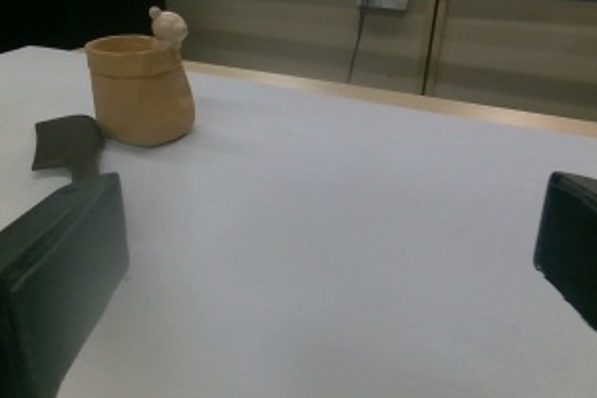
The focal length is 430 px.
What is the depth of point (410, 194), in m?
0.295
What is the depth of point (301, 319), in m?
0.203
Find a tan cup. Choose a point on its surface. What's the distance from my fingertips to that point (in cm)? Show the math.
Where the fingertips would meet: pixel (326, 183), depth ≈ 11.2 cm
Tan cup: pixel (144, 106), depth ≈ 34.2 cm
Forward = object depth - fingertip depth = 34.2 - 11.2 = 23.0 cm
Right of the fingertips ≈ -12.5 cm
Down from the fingertips ≈ -4.8 cm
Total distance = √(forward² + right² + down²) = √(23.0² + (-12.5)² + (-4.8)²) = 26.6 cm
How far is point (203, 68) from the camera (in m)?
0.631
